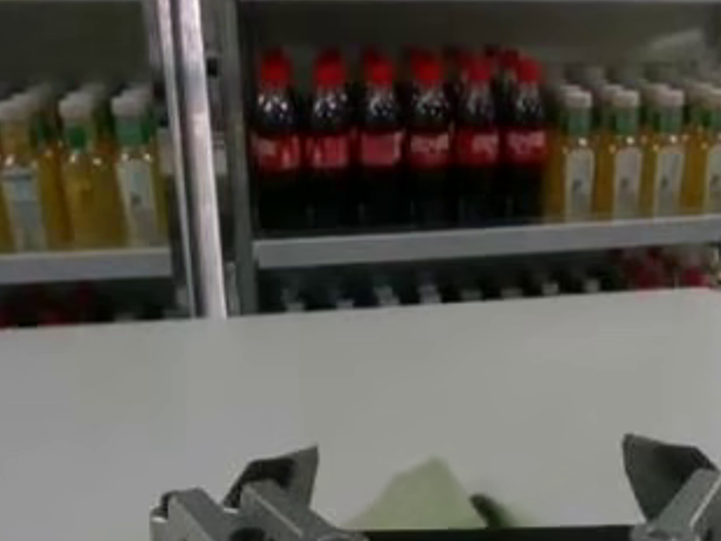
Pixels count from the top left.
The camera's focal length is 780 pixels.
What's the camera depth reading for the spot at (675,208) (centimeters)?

114.3 cm

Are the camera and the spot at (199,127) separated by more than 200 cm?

no

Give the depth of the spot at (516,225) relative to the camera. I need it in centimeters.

112.5 cm

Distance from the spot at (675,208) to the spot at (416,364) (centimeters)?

76.4 cm

